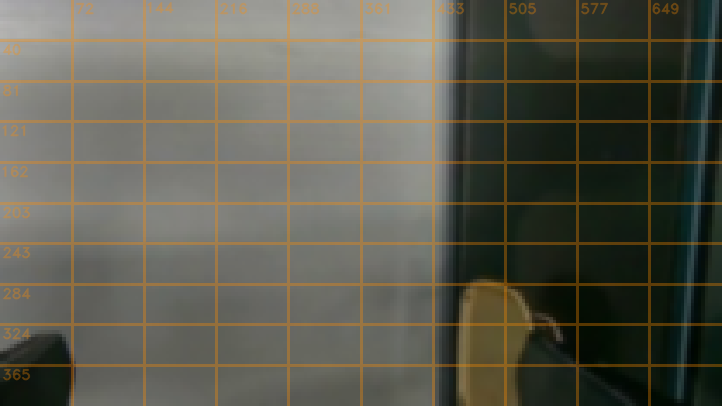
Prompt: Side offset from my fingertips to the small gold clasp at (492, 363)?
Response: 0.049 meters right.

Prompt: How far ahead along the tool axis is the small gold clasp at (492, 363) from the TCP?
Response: 0.016 meters.

